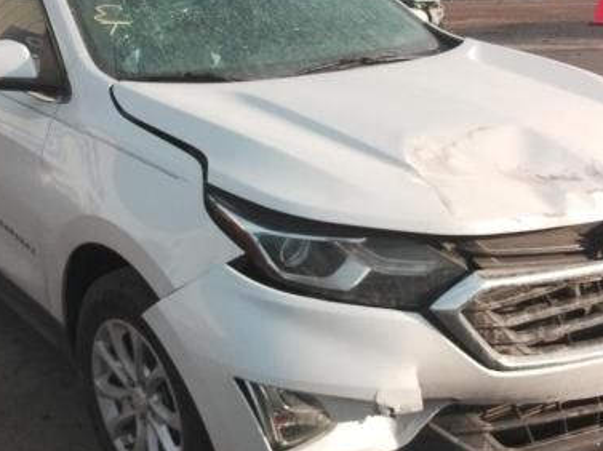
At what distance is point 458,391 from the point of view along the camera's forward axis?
2160 mm

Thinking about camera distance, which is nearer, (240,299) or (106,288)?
(240,299)

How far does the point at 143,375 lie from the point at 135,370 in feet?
0.16

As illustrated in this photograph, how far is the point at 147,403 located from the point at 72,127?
908mm

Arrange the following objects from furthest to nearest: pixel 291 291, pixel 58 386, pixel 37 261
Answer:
pixel 58 386 → pixel 37 261 → pixel 291 291

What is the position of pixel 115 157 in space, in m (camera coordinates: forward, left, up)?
(2.54, 0.55, 0.20)

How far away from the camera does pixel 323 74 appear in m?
3.04

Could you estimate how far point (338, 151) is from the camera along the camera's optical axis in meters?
2.35

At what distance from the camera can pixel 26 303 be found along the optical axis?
3287 mm

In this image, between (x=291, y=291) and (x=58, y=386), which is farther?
(x=58, y=386)

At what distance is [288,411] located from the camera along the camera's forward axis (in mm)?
2127

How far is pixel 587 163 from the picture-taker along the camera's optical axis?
8.04 ft

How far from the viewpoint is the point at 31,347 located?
3.91 meters

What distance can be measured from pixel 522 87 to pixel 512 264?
108cm

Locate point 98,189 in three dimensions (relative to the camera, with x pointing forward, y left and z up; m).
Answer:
(2.57, 0.61, 0.11)

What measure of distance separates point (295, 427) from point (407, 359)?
32cm

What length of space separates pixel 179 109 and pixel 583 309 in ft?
4.08

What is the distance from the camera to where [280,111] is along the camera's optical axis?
259 centimetres

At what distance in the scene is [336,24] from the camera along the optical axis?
3.51 m

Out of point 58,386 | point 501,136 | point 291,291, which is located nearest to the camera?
point 291,291

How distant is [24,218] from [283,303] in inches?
53.8

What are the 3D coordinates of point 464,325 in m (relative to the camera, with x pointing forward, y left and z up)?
(2.12, -0.39, -0.24)

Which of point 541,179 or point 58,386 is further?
point 58,386
